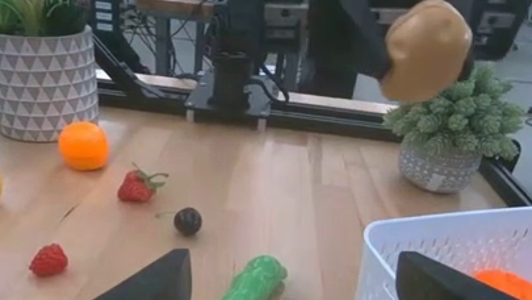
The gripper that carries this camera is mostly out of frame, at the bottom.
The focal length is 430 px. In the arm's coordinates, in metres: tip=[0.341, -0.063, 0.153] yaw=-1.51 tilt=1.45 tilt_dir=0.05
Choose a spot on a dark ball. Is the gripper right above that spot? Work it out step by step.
Dark ball: at (188, 217)
Going straight down, the gripper lands: below the picture
Error right in the picture ≈ -0.054 m
Error up in the picture ≈ 0.253 m
Picture right, in the arm's axes = (cos(yaw), sin(yaw)) = (cos(-1.51), sin(-1.51)) = (0.061, -0.998)
Picture up, in the arm's axes = (-sin(yaw), cos(yaw)) = (0.998, 0.061)
Move = error right × picture right + error up × picture up = -0.054 × (0.061, -0.998) + 0.253 × (0.998, 0.061) = (0.249, 0.069) m
Target = tip + move = (0.341, -0.063) + (0.249, 0.069) = (0.590, 0.006) m
Distance to move = √(0.249² + 0.069²) = 0.258 m
Lined up (within 0.02 m)? 0.258 ≥ 0.02, so no
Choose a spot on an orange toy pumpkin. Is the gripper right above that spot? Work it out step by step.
Orange toy pumpkin: at (83, 140)
Going straight down, the gripper lands: below the picture
Error right in the picture ≈ -0.182 m
Error up in the picture ≈ 0.352 m
Picture right, in the arm's axes = (cos(yaw), sin(yaw)) = (cos(-1.51), sin(-1.51)) = (0.061, -0.998)
Picture up, in the arm's axes = (-sin(yaw), cos(yaw)) = (0.998, 0.061)
Move = error right × picture right + error up × picture up = -0.182 × (0.061, -0.998) + 0.352 × (0.998, 0.061) = (0.340, 0.203) m
Target = tip + move = (0.341, -0.063) + (0.340, 0.203) = (0.681, 0.140) m
Distance to move = √(0.340² + 0.203²) = 0.396 m
Lined up (within 0.02 m)? 0.396 ≥ 0.02, so no
